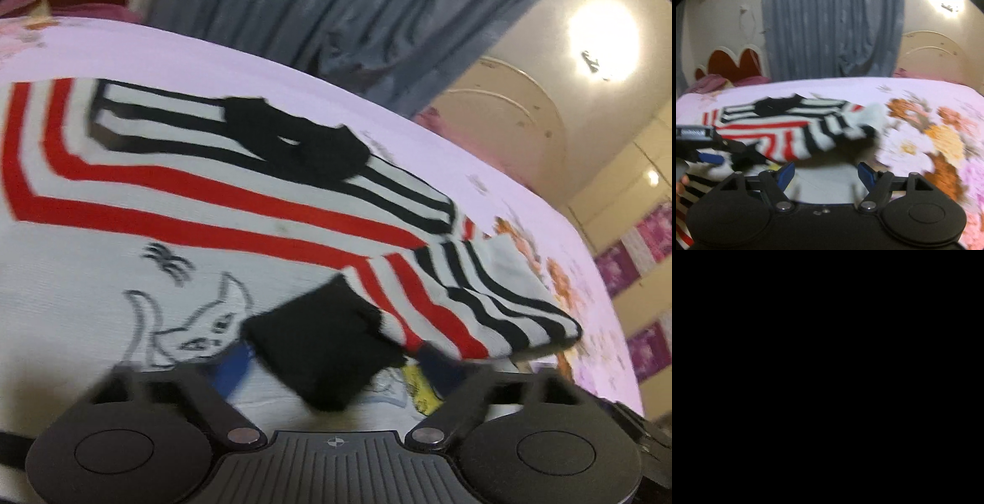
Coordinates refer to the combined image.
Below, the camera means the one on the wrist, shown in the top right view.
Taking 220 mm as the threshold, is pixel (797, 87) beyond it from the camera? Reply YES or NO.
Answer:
YES
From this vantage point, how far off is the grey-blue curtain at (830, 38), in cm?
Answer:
127.1 cm
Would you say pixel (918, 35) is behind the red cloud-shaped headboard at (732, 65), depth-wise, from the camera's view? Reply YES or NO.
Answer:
NO
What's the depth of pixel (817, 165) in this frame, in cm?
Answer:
22.7 cm
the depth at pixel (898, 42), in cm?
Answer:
110.5 cm
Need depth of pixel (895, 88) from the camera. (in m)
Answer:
0.451 m
